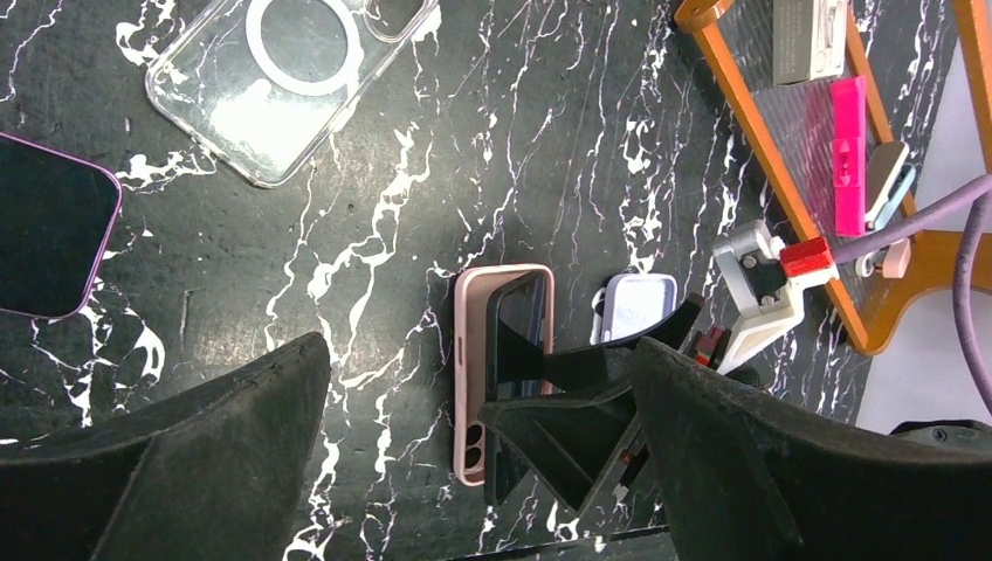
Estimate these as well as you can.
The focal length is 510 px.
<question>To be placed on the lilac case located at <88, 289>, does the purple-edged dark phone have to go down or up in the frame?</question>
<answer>down</answer>
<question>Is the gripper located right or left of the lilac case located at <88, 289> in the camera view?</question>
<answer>right</answer>
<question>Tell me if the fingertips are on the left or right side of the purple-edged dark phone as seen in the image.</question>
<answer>right</answer>
